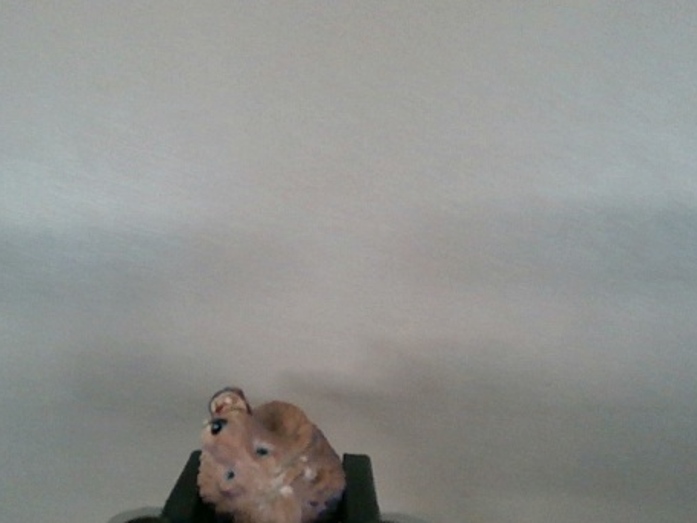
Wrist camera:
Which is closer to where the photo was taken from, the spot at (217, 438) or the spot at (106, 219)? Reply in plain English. The closer one is the spot at (217, 438).
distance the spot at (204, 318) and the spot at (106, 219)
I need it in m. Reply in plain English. About 0.053 m.
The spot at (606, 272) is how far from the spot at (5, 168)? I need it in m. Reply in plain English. It comes to 0.226 m.
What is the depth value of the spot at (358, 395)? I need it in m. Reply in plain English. Around 0.220 m.
